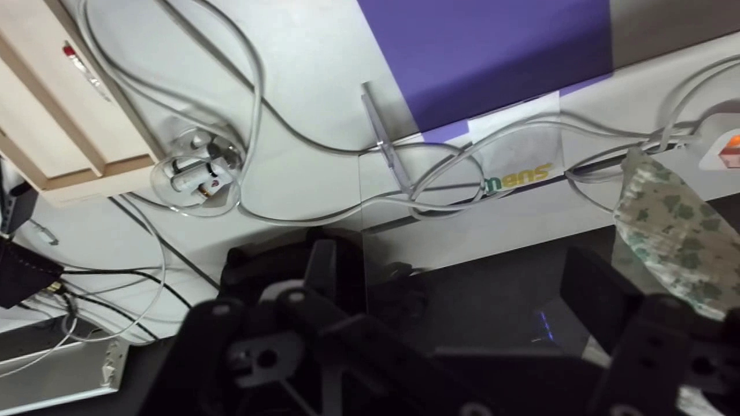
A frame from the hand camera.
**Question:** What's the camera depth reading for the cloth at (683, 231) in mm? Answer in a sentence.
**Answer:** The cloth at (683, 231) has a depth from the camera of 344 millimeters.

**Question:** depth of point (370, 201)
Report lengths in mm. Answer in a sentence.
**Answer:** From where the picture was taken, point (370, 201) is about 714 millimeters away.

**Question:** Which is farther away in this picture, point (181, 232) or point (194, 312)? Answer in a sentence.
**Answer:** Comparing point (181, 232) with point (194, 312), the object at greater depth is point (181, 232).

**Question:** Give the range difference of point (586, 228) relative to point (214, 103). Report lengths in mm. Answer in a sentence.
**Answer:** The depth of point (586, 228) minus the depth of point (214, 103) comes out to 202 millimeters.

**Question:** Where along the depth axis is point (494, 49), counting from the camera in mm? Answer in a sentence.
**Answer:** Point (494, 49) has a depth from the camera of 527 millimeters.

